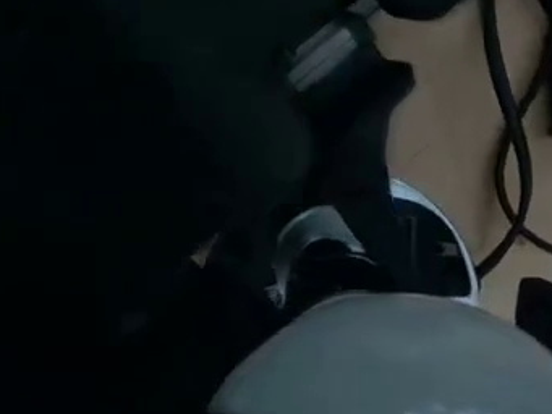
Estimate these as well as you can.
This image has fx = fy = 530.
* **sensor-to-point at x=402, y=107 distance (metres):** 0.192
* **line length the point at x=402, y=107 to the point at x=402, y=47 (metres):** 0.022
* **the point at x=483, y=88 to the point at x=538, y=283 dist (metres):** 0.115
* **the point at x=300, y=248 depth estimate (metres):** 0.194
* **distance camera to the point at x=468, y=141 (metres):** 0.190
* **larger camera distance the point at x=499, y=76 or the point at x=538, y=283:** point at x=499, y=76
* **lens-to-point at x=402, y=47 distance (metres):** 0.192
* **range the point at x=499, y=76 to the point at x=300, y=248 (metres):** 0.097
